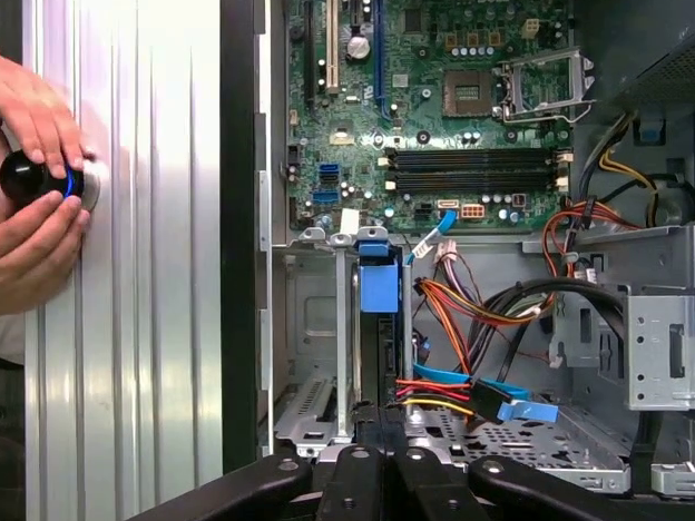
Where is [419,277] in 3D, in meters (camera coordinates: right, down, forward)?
(0.060, 0.014, 0.367)

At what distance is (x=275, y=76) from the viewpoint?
364 millimetres

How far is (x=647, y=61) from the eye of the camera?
0.283 metres

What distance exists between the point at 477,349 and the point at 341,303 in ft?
0.445

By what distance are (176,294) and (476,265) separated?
28.0 centimetres

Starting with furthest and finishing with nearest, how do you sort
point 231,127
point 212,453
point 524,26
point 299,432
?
1. point 212,453
2. point 524,26
3. point 299,432
4. point 231,127

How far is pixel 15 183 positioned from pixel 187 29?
211mm

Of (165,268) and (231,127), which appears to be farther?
(165,268)

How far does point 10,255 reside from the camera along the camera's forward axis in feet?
1.215

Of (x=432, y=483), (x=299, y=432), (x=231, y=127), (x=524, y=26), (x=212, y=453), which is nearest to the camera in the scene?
(x=432, y=483)

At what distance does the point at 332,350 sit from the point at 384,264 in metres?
0.173

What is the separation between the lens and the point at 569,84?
367mm

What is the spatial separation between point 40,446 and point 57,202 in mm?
243

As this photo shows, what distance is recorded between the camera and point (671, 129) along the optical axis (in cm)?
38.0

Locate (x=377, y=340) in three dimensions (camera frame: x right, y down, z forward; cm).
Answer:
(1.7, 4.5, 25.1)

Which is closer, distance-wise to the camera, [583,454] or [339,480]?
[339,480]

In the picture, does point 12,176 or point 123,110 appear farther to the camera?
point 123,110

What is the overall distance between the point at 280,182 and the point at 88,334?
0.798 ft

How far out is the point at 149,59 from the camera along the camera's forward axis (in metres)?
0.423

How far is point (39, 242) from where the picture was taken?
377 mm

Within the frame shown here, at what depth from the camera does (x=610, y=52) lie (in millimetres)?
326

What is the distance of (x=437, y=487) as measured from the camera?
9.6 centimetres

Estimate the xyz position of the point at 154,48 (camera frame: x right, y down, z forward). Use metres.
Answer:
(-0.187, -0.205, 0.423)
